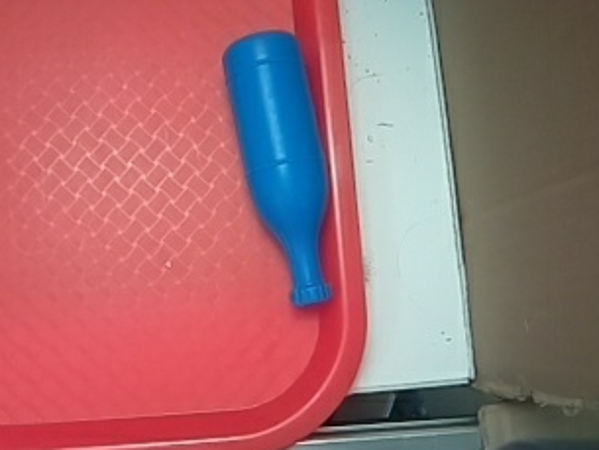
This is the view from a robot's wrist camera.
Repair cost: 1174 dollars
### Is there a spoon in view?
No, there isn't.

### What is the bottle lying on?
It is lying on a red plastic tray with a textured pattern.

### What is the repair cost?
1174 dollars

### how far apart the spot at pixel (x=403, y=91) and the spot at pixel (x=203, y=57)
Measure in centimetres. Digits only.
9.4

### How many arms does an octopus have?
An octopus has eight arms.

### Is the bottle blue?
Yes, it is blue.

